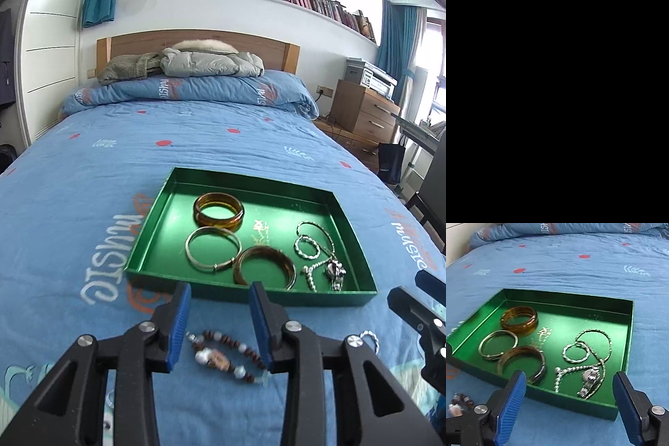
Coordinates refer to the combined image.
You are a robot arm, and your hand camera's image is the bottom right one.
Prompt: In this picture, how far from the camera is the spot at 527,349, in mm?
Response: 284mm

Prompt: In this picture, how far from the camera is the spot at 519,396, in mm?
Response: 98mm

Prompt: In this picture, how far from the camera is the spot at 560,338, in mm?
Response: 309mm

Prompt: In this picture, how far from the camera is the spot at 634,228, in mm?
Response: 958mm

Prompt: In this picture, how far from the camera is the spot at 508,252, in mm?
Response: 848mm

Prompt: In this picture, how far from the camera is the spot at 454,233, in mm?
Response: 1270mm

